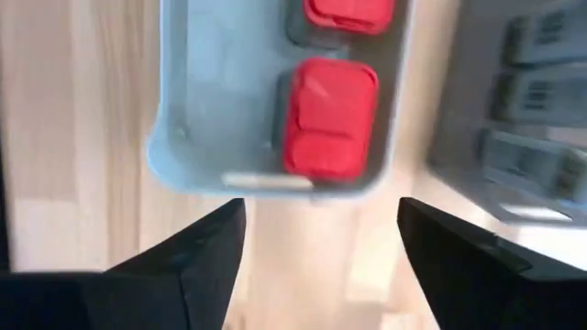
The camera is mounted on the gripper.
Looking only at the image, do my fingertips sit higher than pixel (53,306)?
Yes.
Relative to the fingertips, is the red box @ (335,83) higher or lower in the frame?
The red box @ (335,83) is higher in the frame.
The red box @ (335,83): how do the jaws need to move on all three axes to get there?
The TCP reaches the red box @ (335,83) after a tool-frame translation of 0.5 inches right, 1.6 inches up and 2.8 inches forward.
